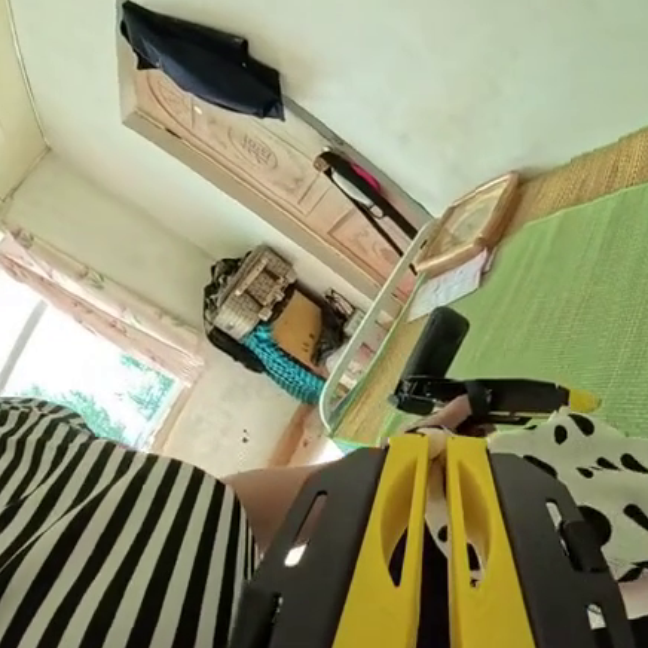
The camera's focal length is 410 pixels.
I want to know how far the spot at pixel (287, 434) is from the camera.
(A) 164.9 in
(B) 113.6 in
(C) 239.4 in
A
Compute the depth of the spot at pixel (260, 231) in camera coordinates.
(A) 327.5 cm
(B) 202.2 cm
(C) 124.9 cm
A
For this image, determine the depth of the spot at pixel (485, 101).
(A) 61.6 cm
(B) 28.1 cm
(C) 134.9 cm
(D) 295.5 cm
C
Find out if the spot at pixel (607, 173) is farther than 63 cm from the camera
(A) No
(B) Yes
B
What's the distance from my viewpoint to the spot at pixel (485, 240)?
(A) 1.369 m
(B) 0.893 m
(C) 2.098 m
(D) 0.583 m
A
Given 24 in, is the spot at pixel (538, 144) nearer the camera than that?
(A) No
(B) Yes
A
